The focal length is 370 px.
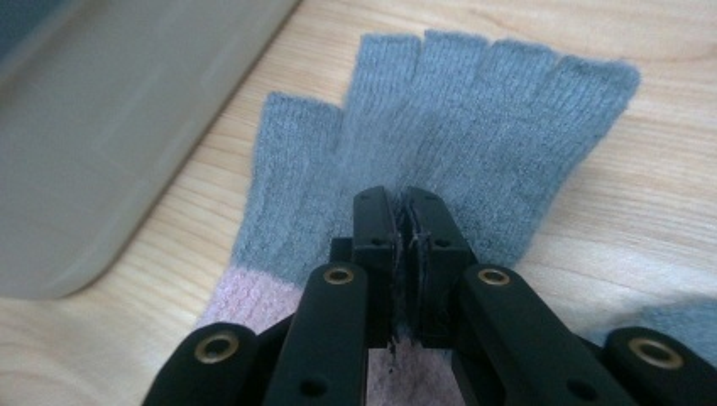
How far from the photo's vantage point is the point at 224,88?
0.542ft

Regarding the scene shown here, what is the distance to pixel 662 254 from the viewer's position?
11.4 cm

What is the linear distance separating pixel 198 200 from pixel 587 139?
0.141 m

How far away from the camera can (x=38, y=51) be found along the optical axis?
0.311 feet

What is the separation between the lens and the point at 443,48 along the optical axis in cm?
12.1

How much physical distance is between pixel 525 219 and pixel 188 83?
132 millimetres

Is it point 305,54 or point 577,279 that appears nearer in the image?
point 577,279

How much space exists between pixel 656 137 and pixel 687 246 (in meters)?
0.041

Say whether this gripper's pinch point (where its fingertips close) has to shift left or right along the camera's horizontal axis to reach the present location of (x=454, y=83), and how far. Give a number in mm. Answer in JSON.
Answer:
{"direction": "right", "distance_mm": 21}

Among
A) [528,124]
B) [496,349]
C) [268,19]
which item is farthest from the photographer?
[268,19]

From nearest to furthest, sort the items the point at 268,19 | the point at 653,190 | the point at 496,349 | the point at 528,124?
1. the point at 496,349
2. the point at 528,124
3. the point at 653,190
4. the point at 268,19

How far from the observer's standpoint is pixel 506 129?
104 mm

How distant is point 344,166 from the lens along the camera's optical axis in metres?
0.120

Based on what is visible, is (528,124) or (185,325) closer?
(528,124)

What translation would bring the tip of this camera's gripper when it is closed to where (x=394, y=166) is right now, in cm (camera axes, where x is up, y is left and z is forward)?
(1.8, -0.3, 0.1)

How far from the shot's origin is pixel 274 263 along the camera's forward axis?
0.367ft

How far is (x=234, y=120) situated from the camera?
16.8cm

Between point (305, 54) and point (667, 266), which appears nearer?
point (667, 266)

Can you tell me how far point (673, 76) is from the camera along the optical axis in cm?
14.0

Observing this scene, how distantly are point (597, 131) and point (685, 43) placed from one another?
89 mm

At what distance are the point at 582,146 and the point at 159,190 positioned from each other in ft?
0.504

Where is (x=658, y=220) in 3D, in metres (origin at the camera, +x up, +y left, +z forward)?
(-0.006, -0.098, 0.119)

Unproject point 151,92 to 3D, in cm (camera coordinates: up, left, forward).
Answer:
(4.0, 7.4, 13.1)

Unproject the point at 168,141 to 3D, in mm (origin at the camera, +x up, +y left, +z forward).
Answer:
(25, 76, 147)

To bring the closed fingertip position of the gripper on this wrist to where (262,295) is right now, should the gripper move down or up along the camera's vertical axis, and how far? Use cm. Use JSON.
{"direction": "down", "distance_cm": 2.0}

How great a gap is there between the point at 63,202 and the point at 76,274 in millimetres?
33

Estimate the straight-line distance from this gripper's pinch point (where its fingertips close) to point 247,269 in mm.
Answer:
46
